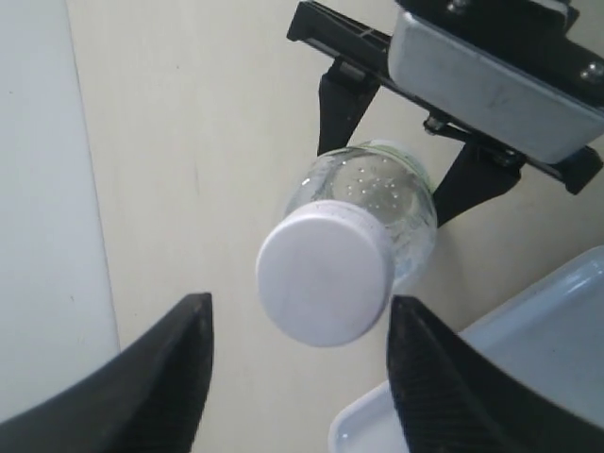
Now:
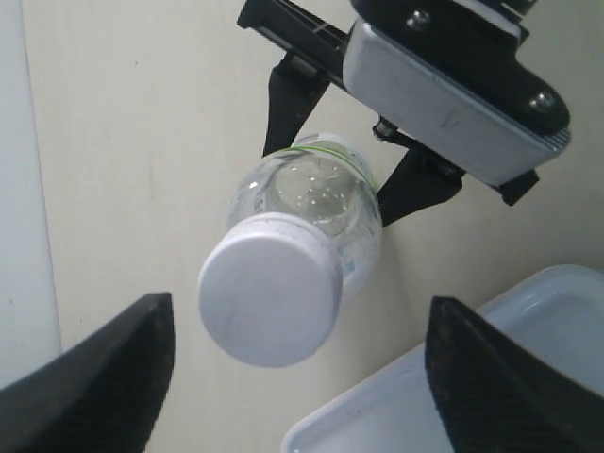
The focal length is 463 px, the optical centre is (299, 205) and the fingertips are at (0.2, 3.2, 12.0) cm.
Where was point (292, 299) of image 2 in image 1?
[343, 275]
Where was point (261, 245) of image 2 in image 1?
[315, 226]
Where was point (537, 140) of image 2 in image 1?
[590, 110]
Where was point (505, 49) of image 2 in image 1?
[550, 26]
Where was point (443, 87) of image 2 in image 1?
[487, 66]
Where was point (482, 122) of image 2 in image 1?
[531, 97]
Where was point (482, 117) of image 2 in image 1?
[531, 92]
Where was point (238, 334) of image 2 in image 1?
[293, 313]
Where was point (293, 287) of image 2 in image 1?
[345, 263]
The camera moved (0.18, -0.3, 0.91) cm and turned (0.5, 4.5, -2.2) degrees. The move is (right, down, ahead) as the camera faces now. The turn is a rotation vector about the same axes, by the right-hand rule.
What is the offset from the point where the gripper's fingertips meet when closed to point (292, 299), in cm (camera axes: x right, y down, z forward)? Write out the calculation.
Match in image 1: (343, 275)
Lens distortion: small
With the camera's turn undone = (343, 275) rotated by (-0.5, -4.5, 2.2) degrees = (304, 280)
Disparity in y = 280 − 299 = -19 px
Pixels from centre = 280 − 205 = 75 px
Depth = (focal length × move down − pixels from centre × move ahead) / disparity = (463 × (-0.3) − 75 × 0.91) / (-19) = (-138.9 − 68.25) / (-19) = -207.15 / (-19) = 10.9 cm
Right of the camera = (x − centre x) × depth / focal length = (292 − 299) × 10.9 / 463 = -0.2 cm
Down from the camera = (y − centre y) × depth / focal length = (299 − 205) × 10.9 / 463 = 2.2 cm
From the fingertips = (right, down, depth) − fingertips = (-0.2, 2.2, 10.9) − (0.2, 3.2, 12.0) = (-0.4, -1.0, -1.1) cm
Would closing now pinch that exact spot? maybe
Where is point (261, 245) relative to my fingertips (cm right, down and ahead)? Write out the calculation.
Match in image 1: (315, 226)
Lens distortion: small, but the shift is too small to rely on once the turn is undone
Depth ≈ 11.6 cm
Right of the camera = (x − centre x) × depth / focal length = (261 − 299) × 11.6 / 463 = -1.0 cm
Down from the camera = (y − centre y) × depth / focal length = (245 − 205) × 11.6 / 463 = 1.0 cm
From the fingertips = (right, down, depth) − fingertips = (-1.0, 1.0, 11.6) − (0.2, 3.2, 12.0) = (-1.2, -2.2, -0.4) cm
Would closing now pinch that exact spot? no
